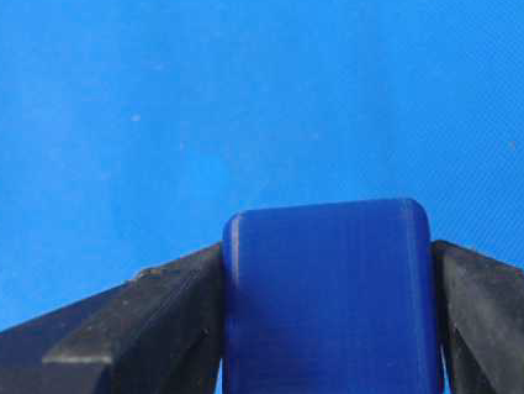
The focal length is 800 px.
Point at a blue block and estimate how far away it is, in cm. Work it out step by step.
Location: (333, 337)
Edge pixels: (225, 327), (433, 310)
Size in pixels = sqrt((433 - 225)**2 + (327 - 310)**2) = 209 px
Actual size ~ 3.3 cm
Distance = focal length * actual size / size in pixels = 800 * 3.3 / 209 = 12.6 cm
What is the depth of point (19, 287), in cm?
23.3
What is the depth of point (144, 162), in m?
0.239
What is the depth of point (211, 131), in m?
0.241
